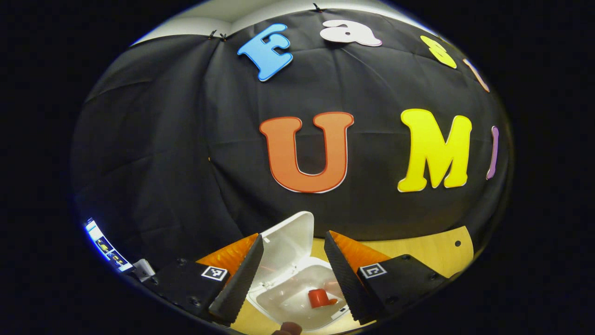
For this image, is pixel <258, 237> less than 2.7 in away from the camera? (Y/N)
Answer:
N
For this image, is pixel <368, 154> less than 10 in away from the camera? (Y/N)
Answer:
N
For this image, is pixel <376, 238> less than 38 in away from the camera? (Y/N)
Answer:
Y
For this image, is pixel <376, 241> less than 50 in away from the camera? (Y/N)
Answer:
Y
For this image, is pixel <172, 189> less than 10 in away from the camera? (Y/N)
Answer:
N
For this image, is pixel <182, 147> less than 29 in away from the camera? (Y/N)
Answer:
Y
